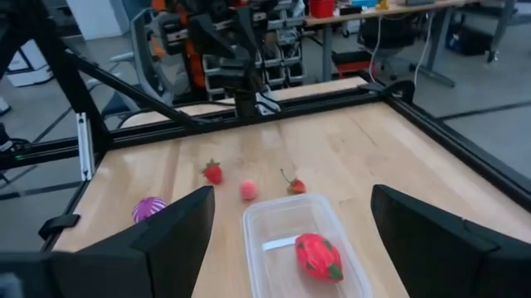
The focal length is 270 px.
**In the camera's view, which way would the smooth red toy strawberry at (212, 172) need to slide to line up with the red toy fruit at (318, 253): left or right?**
right

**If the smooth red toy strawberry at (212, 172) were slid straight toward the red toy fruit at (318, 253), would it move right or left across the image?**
right

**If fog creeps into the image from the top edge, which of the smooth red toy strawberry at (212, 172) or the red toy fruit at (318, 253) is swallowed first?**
the smooth red toy strawberry

